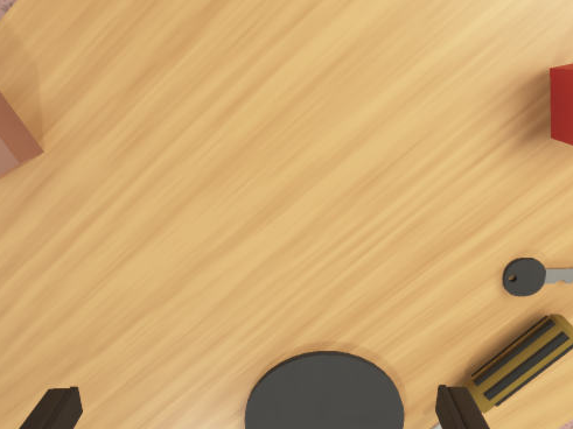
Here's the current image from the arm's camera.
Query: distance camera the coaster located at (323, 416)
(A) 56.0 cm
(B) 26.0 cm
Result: B
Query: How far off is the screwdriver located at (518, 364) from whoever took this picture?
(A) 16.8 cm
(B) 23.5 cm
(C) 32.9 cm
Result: B
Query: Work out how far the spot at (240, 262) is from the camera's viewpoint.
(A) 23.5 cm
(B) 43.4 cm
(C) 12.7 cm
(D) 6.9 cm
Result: A
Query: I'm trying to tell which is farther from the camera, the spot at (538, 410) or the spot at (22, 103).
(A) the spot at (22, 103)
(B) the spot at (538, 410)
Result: B
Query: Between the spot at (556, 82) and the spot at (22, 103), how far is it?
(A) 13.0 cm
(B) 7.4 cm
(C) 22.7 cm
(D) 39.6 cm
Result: C
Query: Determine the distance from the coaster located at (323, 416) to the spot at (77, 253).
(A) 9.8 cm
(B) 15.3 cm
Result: B
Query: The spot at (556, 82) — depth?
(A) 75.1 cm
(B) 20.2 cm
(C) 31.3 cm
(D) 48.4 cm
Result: B
